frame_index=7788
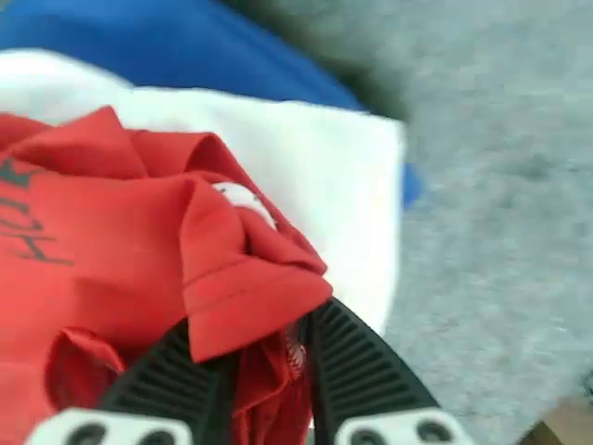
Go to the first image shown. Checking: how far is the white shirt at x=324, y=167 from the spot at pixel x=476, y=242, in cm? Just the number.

12

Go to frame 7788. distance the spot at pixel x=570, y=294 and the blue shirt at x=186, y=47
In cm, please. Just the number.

22

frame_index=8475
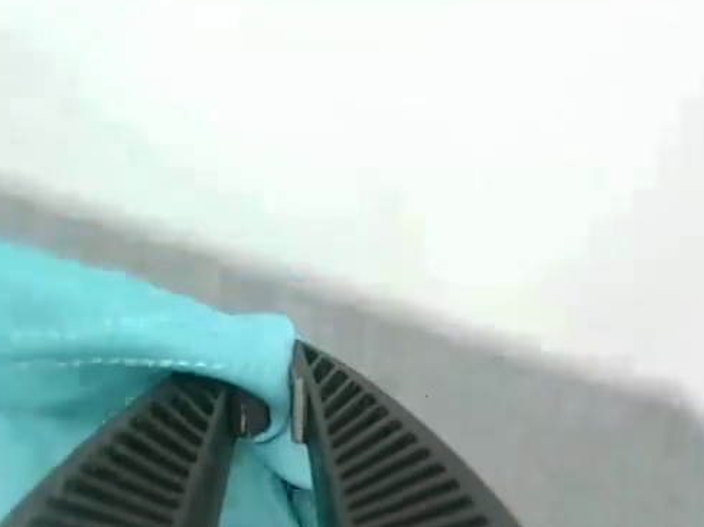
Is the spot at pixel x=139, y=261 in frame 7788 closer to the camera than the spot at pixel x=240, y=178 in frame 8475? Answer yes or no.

yes

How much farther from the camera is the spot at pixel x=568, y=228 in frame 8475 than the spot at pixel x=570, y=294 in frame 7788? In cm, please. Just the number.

31

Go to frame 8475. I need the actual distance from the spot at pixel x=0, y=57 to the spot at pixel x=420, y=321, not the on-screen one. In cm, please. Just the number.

37

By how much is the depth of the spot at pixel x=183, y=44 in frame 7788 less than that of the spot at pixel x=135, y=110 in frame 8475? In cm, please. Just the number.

32

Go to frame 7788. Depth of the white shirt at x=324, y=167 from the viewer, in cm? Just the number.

13

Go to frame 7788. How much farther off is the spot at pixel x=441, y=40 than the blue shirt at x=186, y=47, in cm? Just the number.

4

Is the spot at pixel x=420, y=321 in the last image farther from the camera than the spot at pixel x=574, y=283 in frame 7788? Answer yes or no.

yes

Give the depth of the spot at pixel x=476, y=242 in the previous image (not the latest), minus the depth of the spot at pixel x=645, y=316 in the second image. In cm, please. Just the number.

-38

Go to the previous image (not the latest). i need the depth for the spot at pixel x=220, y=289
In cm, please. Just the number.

9

